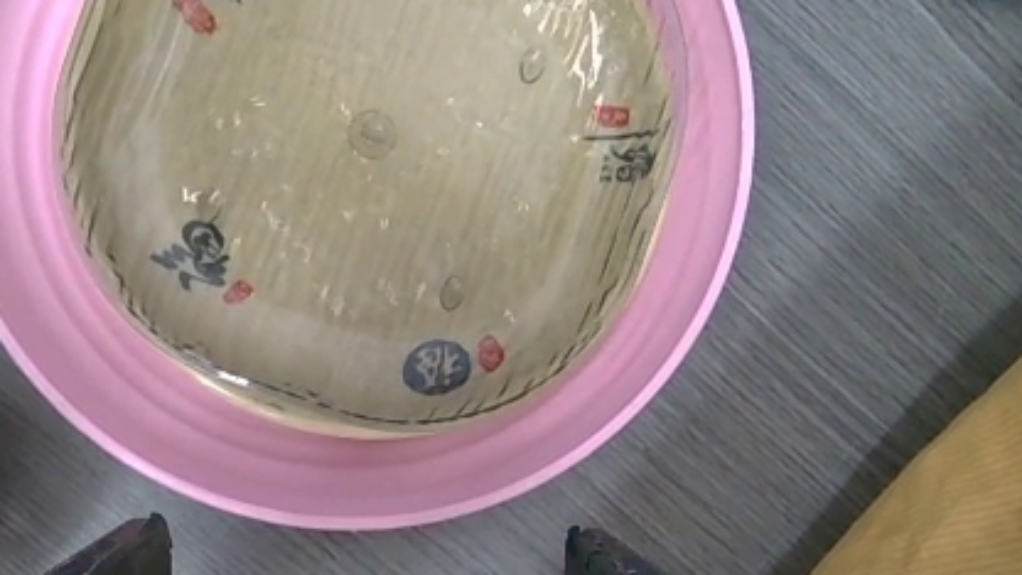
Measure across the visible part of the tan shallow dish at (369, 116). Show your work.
Physical size ≈ 14.9 cm
Edge pixels: (62, 140), (671, 140)
Size in the image = 671 − 62 = 609 px
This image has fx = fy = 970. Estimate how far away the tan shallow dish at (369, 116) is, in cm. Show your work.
Depth = focal length × physical size / size in the image = 970 × 14.9 / 609 = 23.7 cm
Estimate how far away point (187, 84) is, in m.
0.24
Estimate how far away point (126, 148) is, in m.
0.24
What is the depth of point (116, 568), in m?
0.12
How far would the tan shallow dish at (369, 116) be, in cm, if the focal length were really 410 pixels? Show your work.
Depth = focal length × physical size / size in the image = 410 × 14.9 / 609 = 10.0 cm
